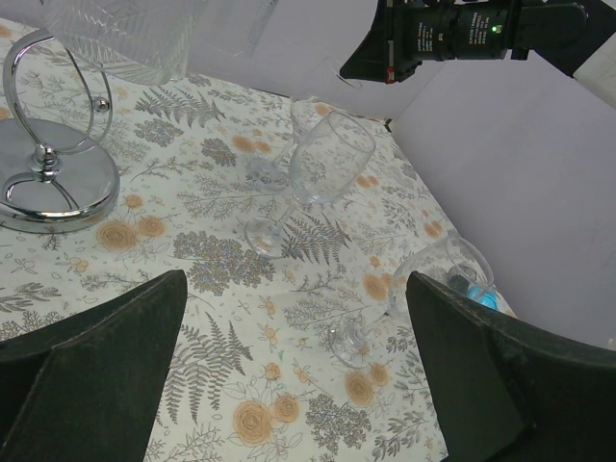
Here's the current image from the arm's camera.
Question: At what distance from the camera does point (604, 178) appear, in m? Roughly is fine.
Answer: 0.69 meters

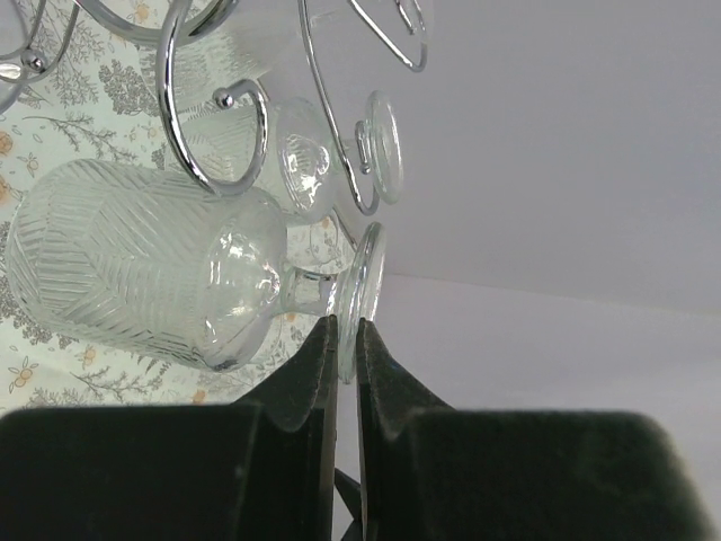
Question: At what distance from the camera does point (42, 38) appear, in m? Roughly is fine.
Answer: 0.38 meters

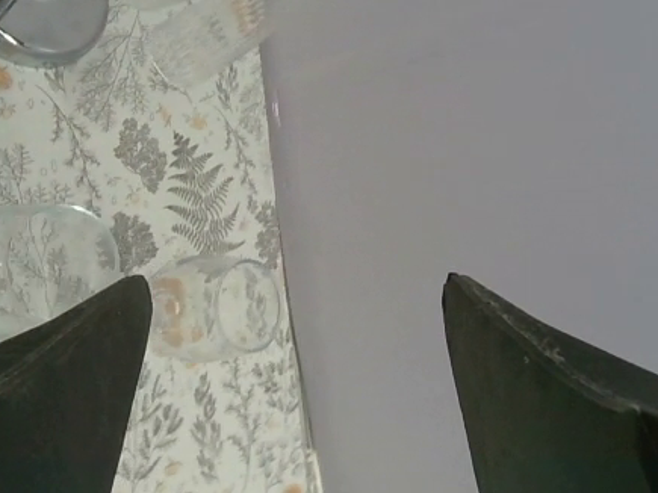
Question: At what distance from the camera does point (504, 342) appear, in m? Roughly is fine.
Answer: 0.11 meters

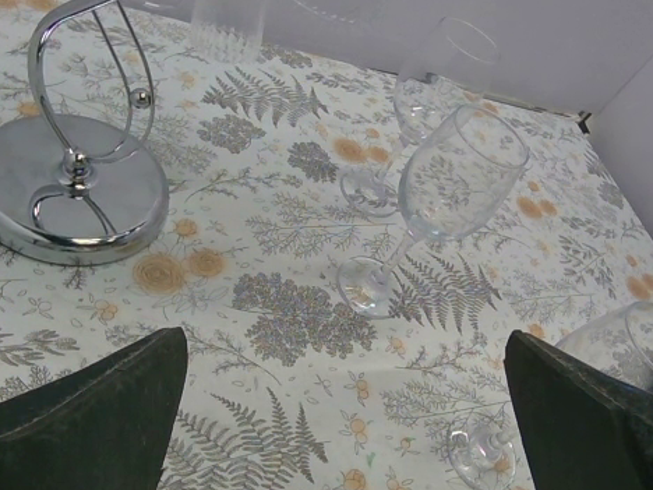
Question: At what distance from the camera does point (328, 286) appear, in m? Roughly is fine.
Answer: 0.50 meters

